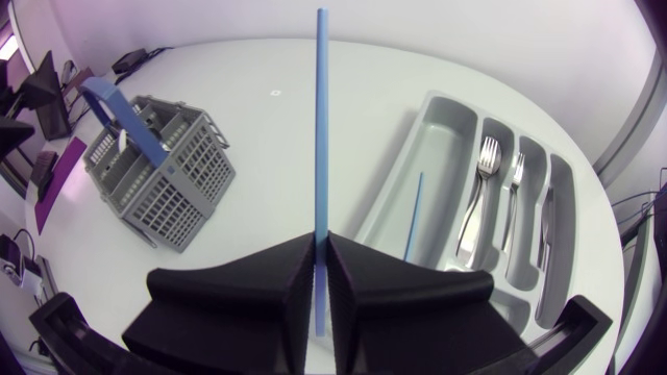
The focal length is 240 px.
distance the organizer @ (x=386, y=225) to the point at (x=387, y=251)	3.1 centimeters
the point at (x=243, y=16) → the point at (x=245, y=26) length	3.9 centimeters
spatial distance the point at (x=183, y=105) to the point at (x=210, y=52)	52.8 centimeters
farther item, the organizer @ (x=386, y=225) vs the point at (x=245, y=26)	The point at (x=245, y=26)
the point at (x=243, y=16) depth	58.0 centimeters
